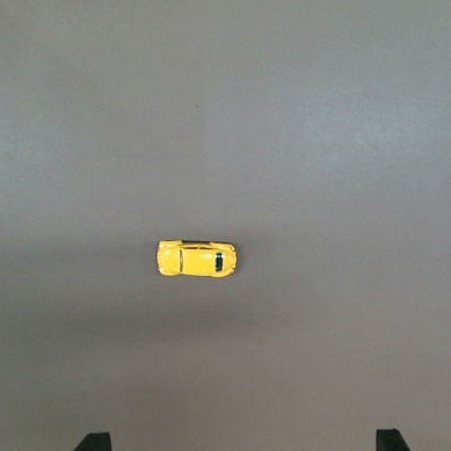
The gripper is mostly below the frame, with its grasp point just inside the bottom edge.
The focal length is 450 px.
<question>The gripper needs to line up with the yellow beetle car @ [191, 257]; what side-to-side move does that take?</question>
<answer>left by 9.3 cm</answer>
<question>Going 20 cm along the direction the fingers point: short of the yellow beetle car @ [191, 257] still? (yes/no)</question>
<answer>yes</answer>
